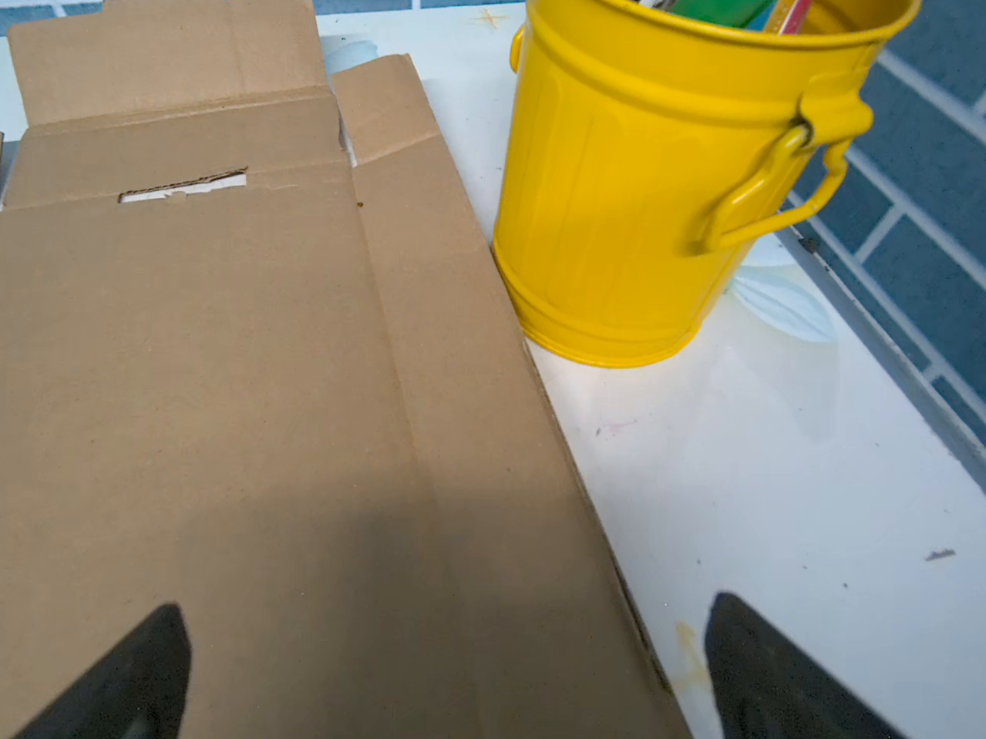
gripper tip distance to the yellow bucket at (647, 179) (cm) ... 11.4
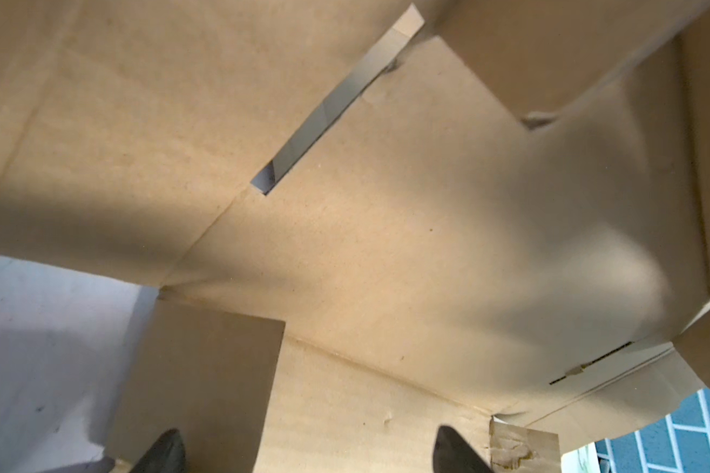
gripper tip distance to the cardboard at (363, 245) (cm) ... 6.1
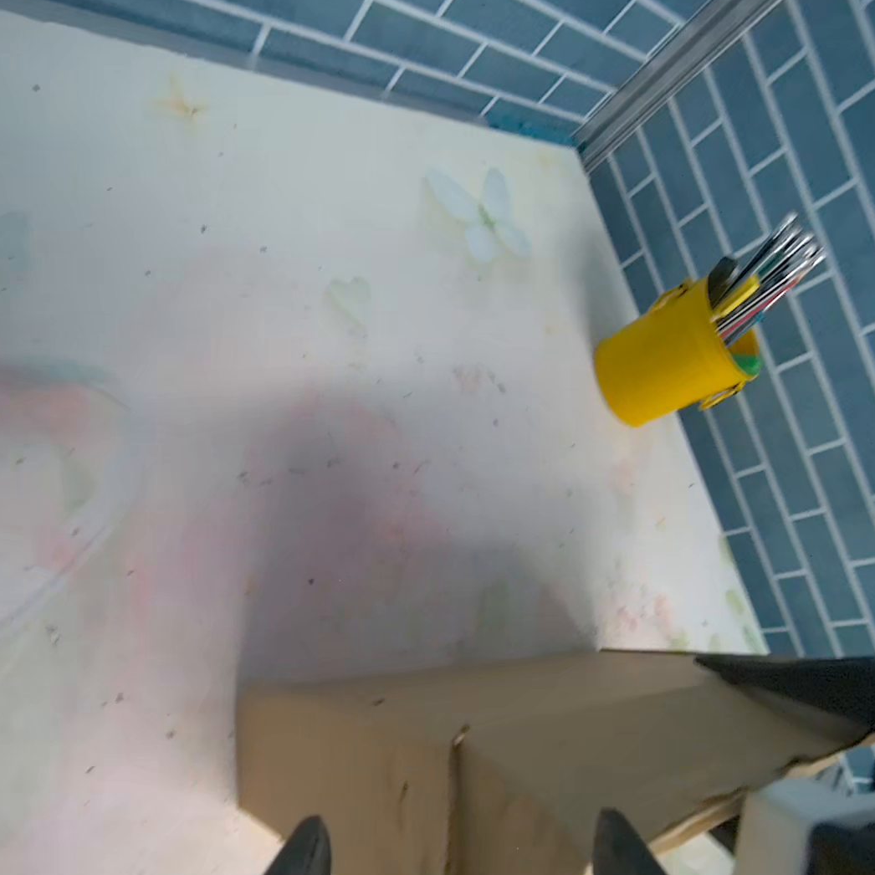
gripper tip distance to the box at (544, 746) (cm) ... 6.9
